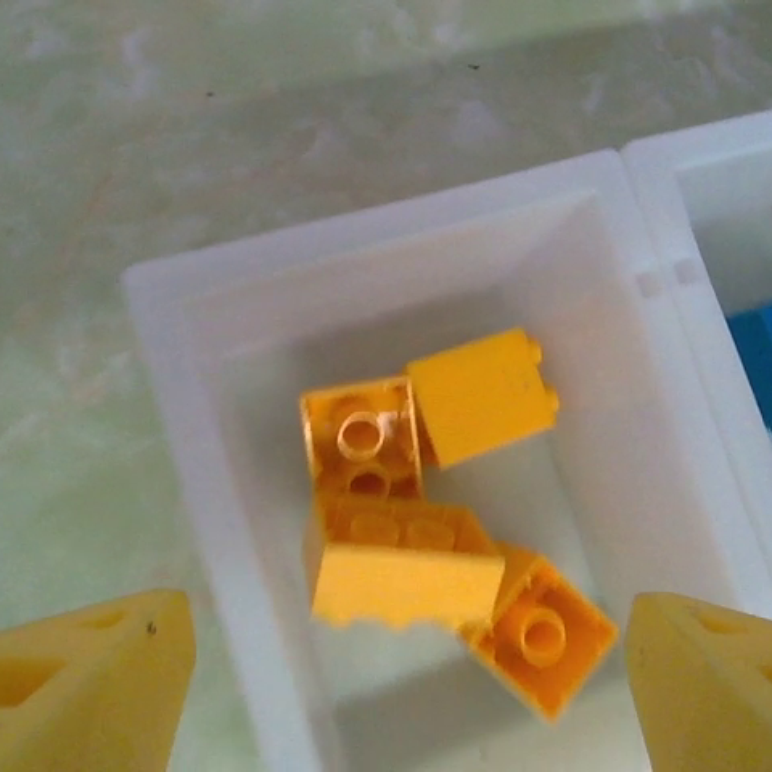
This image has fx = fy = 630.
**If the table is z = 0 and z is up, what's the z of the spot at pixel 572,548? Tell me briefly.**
Its height is 0.0 inches.

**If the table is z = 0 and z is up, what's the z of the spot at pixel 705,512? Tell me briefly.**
Its height is 3.0 inches.

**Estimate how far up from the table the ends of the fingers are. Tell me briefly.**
The drop is 4.6 inches.

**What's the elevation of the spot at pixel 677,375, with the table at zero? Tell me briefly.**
Its height is 3.1 inches.

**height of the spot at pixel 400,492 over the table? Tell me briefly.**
Its height is 0.9 inches.

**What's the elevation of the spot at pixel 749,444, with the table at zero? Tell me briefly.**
Its height is 3.1 inches.

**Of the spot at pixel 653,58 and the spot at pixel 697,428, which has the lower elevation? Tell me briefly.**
The spot at pixel 653,58 is lower.

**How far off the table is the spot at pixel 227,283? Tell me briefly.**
It's 3.1 inches up.

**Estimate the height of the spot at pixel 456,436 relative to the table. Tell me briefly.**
It's 1.4 inches up.

